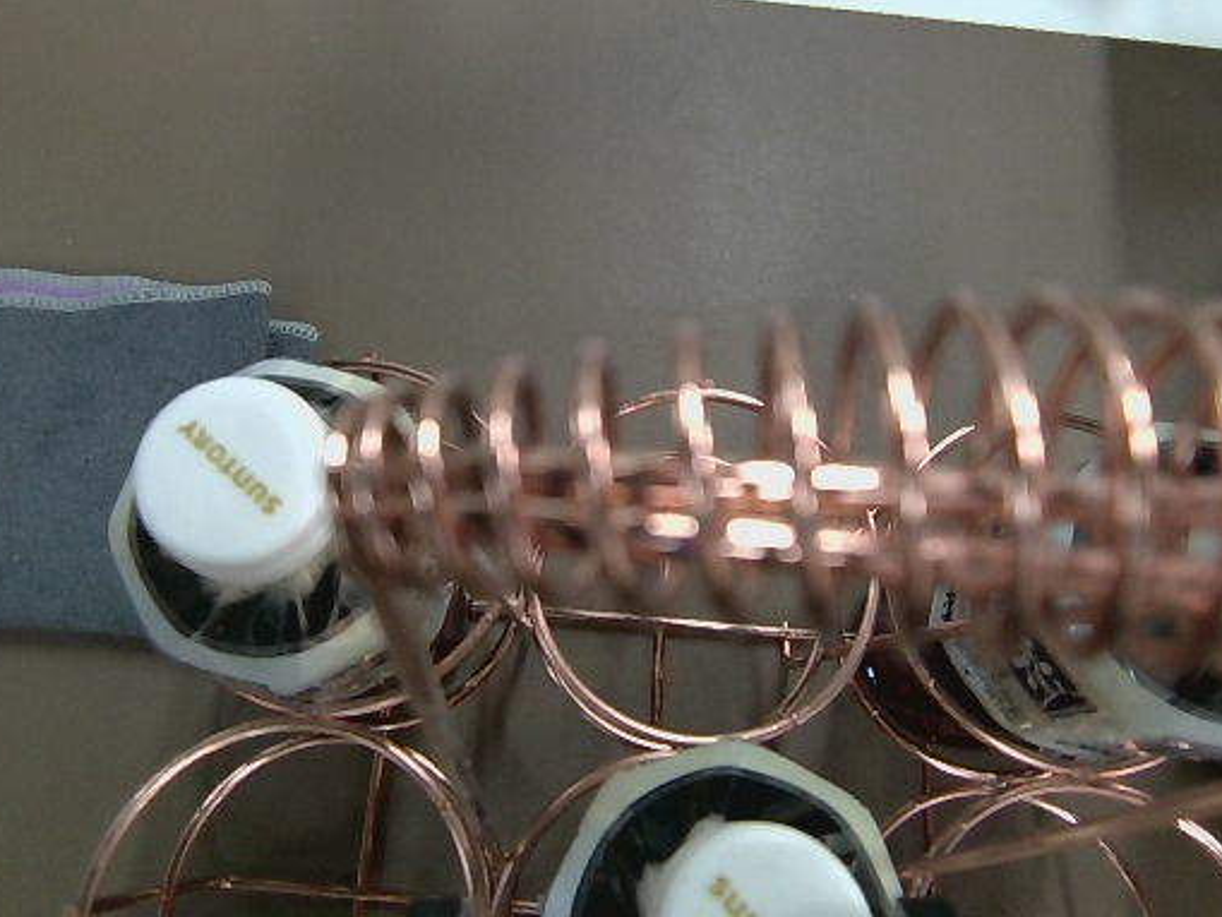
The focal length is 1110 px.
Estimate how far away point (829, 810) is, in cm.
18.7
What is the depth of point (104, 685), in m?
0.360
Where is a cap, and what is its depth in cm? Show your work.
Position in the image: (229, 486)
Edges: (231, 378), (231, 584)
Span in pixels = 584 - 378 = 206 px
Actual span ≈ 3.2 cm
Depth = focal length · actual span / span in pixels = 1110 · 3.2 / 206 = 17.2 cm
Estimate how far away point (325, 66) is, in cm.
45.1
